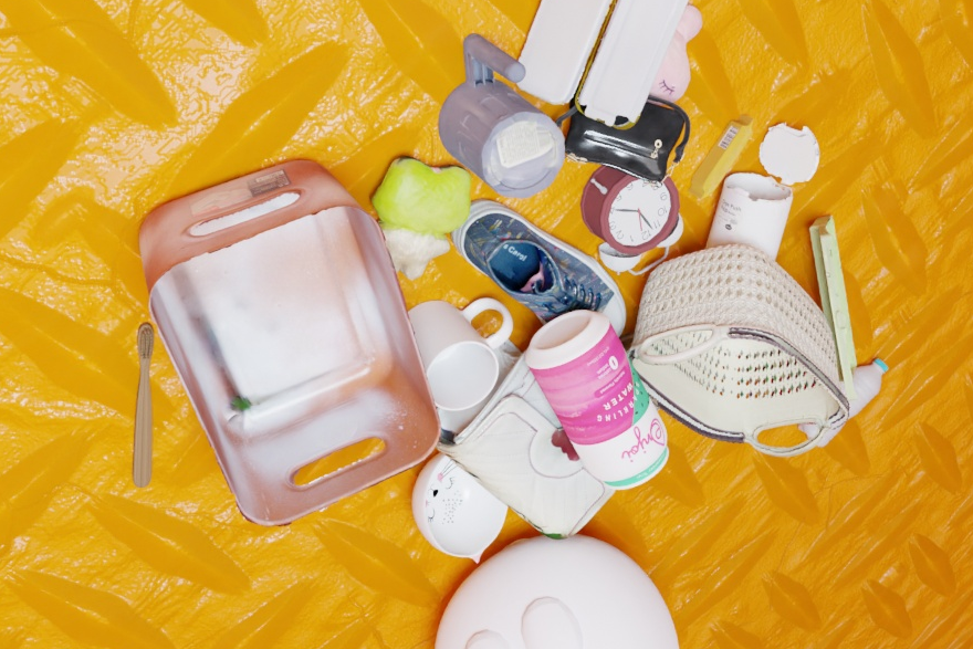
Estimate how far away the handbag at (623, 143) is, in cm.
96.1
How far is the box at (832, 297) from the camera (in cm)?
113.3
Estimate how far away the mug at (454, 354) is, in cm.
98.0
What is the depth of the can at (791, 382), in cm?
121.1
